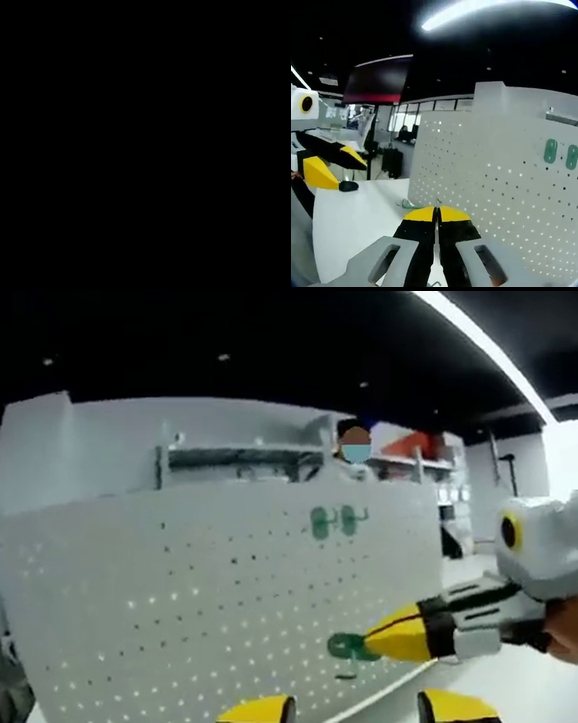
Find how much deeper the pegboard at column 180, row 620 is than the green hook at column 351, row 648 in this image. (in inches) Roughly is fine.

approximately 4 inches

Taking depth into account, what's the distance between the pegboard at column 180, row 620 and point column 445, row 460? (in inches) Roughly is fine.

approximately 189 inches

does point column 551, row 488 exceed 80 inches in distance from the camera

yes

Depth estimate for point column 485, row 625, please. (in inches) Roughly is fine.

approximately 6 inches

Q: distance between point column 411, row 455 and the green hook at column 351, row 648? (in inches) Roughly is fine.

approximately 177 inches

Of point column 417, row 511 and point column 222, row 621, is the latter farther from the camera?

no

